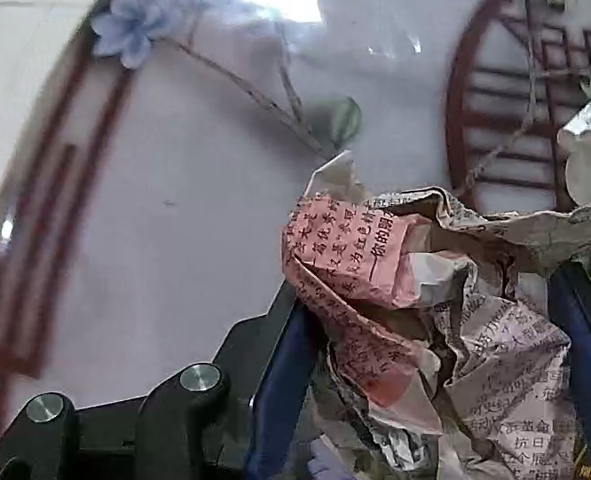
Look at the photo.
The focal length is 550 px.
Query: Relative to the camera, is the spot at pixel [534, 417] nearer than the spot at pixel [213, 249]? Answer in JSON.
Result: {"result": true}
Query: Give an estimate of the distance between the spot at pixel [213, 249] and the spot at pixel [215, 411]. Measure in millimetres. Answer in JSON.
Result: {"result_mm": 177}
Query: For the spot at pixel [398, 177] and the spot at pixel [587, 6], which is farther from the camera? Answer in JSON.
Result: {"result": "spot at pixel [587, 6]"}
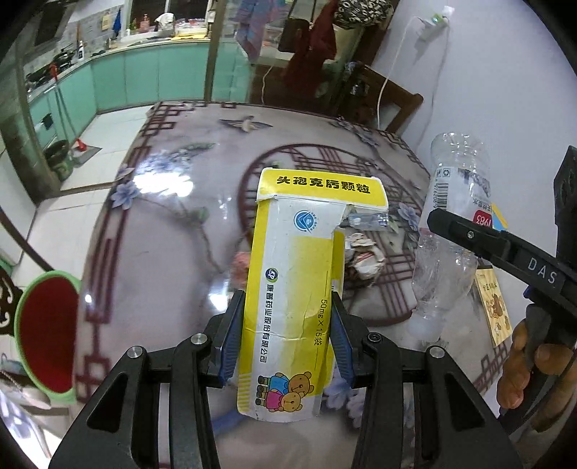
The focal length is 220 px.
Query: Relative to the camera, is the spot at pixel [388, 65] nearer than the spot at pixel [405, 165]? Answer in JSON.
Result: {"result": false}
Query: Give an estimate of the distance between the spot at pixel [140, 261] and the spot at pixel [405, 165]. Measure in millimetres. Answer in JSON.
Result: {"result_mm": 729}
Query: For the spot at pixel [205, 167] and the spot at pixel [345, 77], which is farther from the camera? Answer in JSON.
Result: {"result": "spot at pixel [345, 77]"}
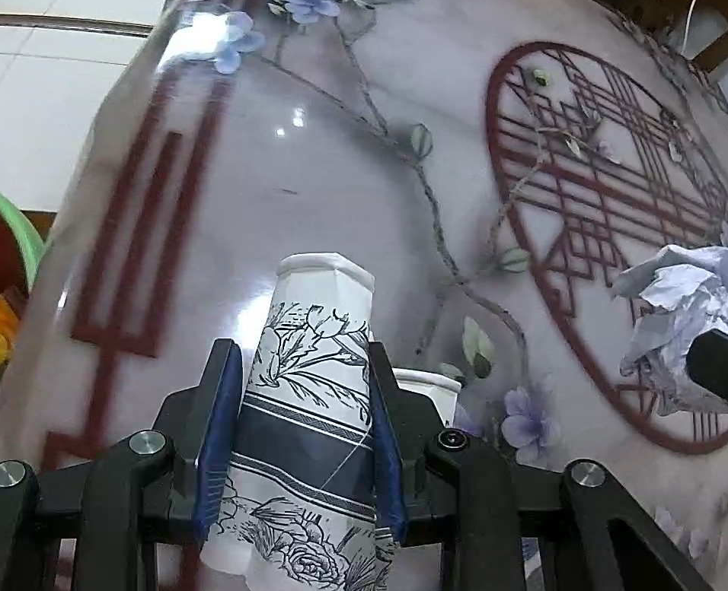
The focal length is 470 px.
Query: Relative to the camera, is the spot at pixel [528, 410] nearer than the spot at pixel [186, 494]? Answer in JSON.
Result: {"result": false}
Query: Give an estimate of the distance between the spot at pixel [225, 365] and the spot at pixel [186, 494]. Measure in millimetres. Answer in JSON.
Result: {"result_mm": 39}
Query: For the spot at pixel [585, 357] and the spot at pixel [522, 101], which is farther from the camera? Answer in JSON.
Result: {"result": "spot at pixel [522, 101]"}
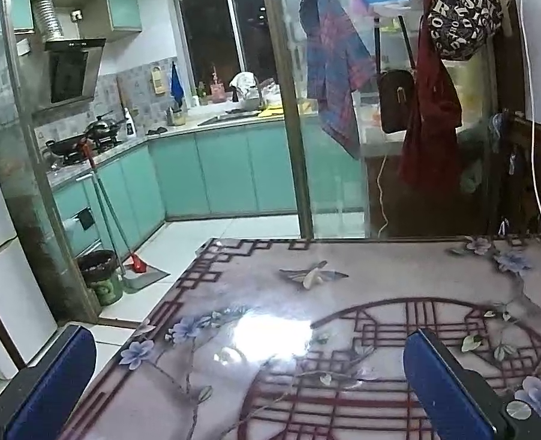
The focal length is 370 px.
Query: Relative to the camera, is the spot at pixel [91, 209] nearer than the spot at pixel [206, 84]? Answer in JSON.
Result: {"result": true}
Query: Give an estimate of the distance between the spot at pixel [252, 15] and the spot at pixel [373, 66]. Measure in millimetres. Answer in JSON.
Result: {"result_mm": 2289}
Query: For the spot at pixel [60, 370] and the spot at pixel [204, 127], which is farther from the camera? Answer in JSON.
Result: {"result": "spot at pixel [204, 127]"}
